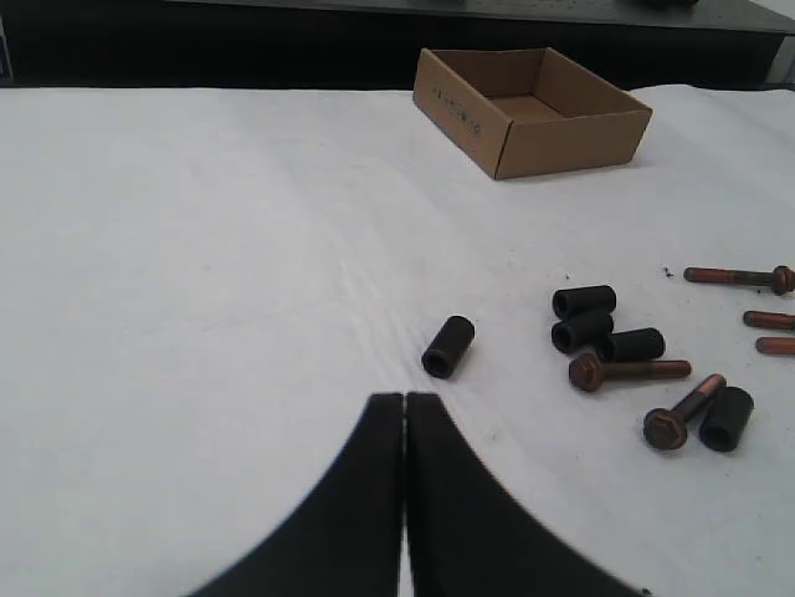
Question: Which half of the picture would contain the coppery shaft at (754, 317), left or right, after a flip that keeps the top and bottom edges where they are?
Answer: left

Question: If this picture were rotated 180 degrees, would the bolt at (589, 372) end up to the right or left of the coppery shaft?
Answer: right

